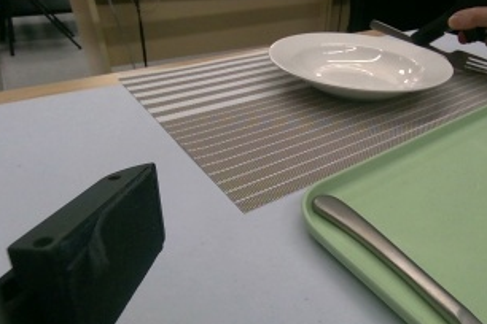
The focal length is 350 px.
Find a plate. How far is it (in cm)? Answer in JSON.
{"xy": [360, 67], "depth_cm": 46.4}
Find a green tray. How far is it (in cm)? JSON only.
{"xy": [427, 189], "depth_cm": 25.5}
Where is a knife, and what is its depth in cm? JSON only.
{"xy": [330, 207], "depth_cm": 22.2}
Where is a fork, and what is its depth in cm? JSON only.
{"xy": [467, 62], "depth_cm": 48.8}
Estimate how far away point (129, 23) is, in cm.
138.8
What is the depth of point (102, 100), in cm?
35.6
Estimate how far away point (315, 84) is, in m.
0.36
